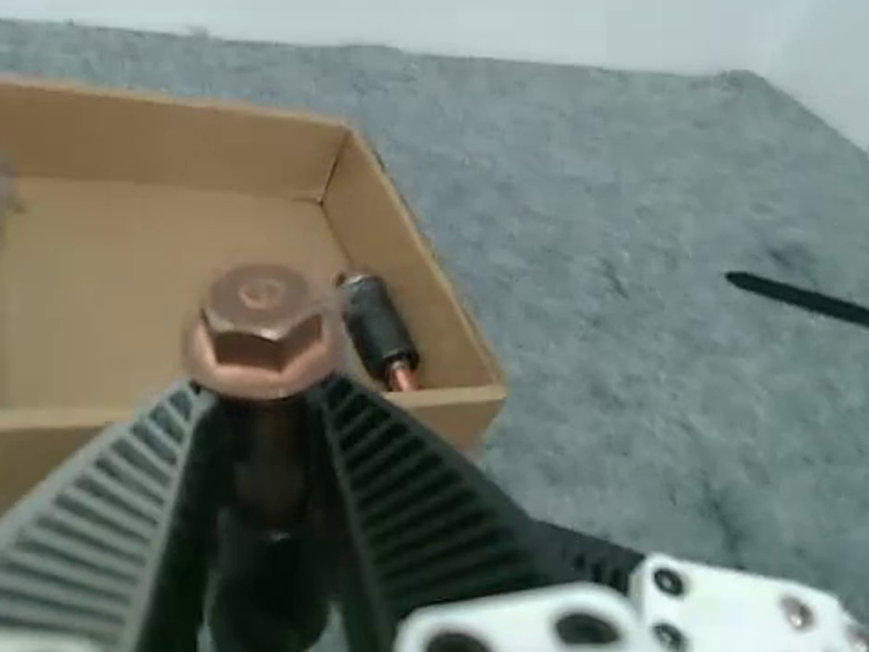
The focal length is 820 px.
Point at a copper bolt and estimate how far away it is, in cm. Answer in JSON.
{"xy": [263, 330], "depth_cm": 10.9}
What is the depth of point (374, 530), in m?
0.088
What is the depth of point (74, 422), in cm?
18.7
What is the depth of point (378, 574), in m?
0.082
